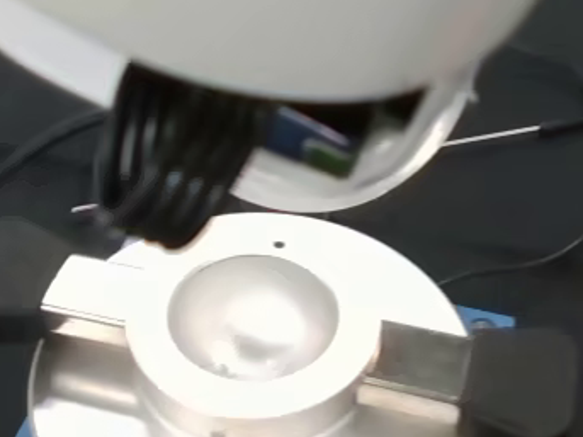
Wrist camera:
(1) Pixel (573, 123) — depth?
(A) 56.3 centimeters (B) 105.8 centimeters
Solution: (A) 56.3 centimeters
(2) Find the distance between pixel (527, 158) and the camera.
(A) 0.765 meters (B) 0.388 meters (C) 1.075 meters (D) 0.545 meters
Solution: (D) 0.545 meters
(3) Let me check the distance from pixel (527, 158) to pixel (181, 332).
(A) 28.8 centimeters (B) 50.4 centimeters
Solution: (A) 28.8 centimeters
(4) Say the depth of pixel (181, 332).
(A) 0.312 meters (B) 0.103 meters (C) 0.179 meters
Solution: (A) 0.312 meters
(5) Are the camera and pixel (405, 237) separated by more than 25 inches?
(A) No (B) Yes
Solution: (A) No
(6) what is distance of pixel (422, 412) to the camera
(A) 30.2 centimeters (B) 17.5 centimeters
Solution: (A) 30.2 centimeters
